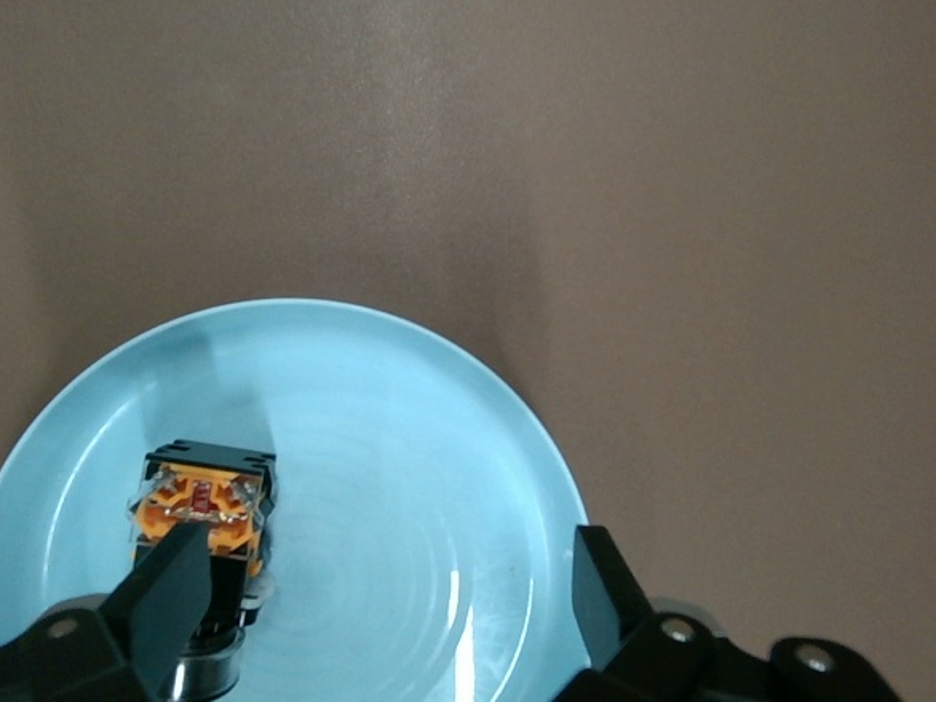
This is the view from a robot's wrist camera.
Operator: How far do I shift left or right to line up with the blue plate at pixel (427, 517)? (Unit: cm) No need to be exact.
Robot: 1 right
Operator: Depth reading at the blue plate? (Unit: cm) No need to be exact. Leave out the unit.
Robot: 20
